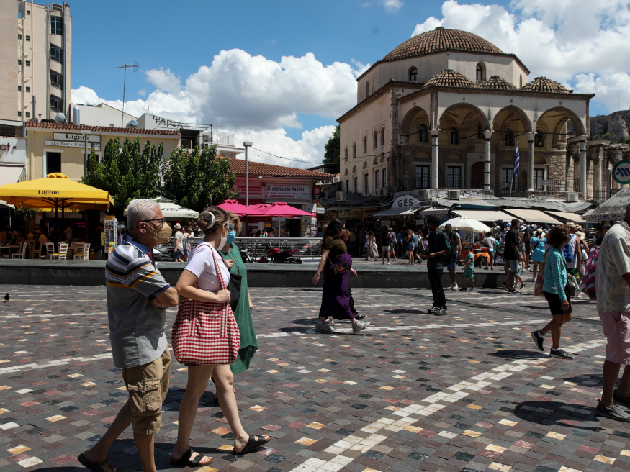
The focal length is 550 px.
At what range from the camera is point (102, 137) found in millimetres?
31751

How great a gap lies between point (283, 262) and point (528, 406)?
622 inches

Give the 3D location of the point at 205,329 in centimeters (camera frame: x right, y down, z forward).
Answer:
(-66, 57, 329)

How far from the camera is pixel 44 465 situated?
3280 millimetres

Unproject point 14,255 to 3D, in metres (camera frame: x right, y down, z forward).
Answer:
(-9.65, 0.64, 17.41)

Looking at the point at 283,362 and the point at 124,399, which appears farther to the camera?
the point at 283,362

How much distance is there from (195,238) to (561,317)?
15.5m

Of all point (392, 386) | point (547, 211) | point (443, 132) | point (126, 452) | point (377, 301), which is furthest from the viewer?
point (443, 132)

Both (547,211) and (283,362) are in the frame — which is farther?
(547,211)

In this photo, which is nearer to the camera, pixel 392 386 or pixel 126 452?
pixel 126 452

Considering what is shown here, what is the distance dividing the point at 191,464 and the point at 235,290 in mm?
1270

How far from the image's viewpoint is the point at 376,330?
796cm

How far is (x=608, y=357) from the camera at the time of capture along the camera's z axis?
426cm

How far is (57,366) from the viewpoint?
17.9ft

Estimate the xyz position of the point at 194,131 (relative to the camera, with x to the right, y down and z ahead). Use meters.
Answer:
(-9.39, -8.17, 42.50)

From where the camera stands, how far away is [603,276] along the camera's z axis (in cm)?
434

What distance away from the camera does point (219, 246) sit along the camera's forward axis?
370cm

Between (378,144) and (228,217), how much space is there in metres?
39.3

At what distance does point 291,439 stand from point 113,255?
1891 mm

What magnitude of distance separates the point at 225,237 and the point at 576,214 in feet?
114

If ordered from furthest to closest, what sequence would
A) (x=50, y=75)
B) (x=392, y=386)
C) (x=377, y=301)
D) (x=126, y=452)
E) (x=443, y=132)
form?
(x=50, y=75)
(x=443, y=132)
(x=377, y=301)
(x=392, y=386)
(x=126, y=452)

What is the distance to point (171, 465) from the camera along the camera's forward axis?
10.9 ft

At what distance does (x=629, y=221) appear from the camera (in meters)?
4.36
